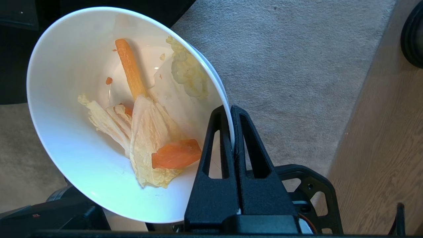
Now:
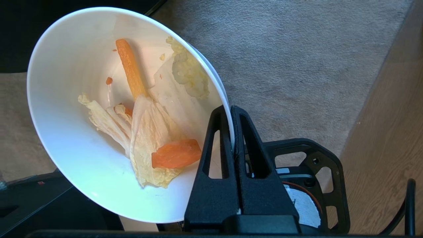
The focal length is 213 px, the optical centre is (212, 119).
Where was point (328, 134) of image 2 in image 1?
[318, 145]
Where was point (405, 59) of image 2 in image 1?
[386, 73]
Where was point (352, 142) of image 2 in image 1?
[342, 152]
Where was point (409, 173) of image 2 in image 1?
[396, 179]
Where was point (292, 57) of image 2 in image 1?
[281, 72]
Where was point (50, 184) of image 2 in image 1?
[45, 217]
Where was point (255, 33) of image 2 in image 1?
[245, 51]
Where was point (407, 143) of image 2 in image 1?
[393, 151]
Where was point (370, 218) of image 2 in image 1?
[363, 225]
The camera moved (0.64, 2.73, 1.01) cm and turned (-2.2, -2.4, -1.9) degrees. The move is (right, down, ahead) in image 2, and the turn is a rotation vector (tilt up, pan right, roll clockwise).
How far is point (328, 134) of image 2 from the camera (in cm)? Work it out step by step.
Match in image 1: (318, 145)
Lens distortion: small
Corrected for the turn = (318, 145) rotated by (2.2, 2.4, 1.9) degrees = (328, 141)
Parallax in y = 141 - 134 = 7 px, too small to triangulate
Depth by eye ≈ 76.7 cm
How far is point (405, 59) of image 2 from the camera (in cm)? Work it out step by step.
Match in image 1: (386, 73)
Lens distortion: small
Corrected for the turn = (386, 73) rotated by (2.2, 2.4, 1.9) degrees = (405, 69)
Parallax in y = 69 - 59 = 10 px
Pixels from centre = 69 - 119 = -50 px
Depth = (focal length · move down - pixels from centre · move ahead) / parallax = (213 · 2.73 - (-50) · 1.01) / 10 = (581.49 - (-50.5)) / 10 = 631.99 / 10 = 63.2 cm
